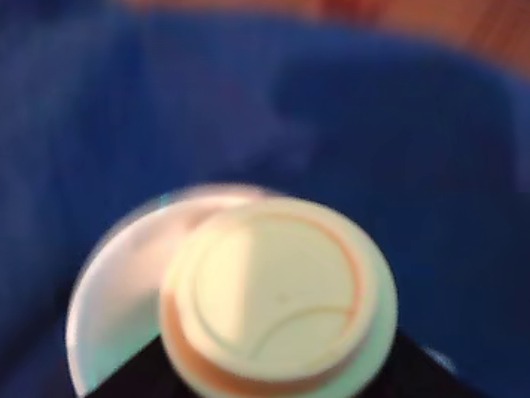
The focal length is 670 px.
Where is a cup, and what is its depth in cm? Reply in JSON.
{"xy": [279, 294], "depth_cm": 9.5}
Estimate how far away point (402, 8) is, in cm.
37.7
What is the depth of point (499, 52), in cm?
36.7
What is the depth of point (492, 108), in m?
0.29
